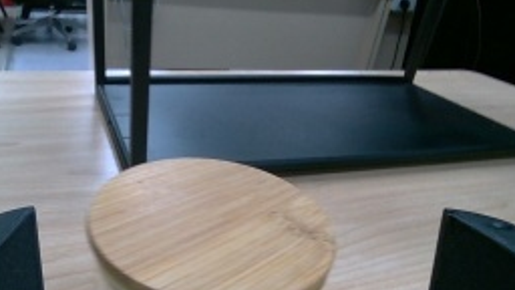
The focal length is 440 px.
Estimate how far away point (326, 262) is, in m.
0.11
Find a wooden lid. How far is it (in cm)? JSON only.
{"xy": [212, 238], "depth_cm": 11.2}
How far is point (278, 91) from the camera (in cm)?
46.6
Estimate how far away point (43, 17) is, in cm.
338.1
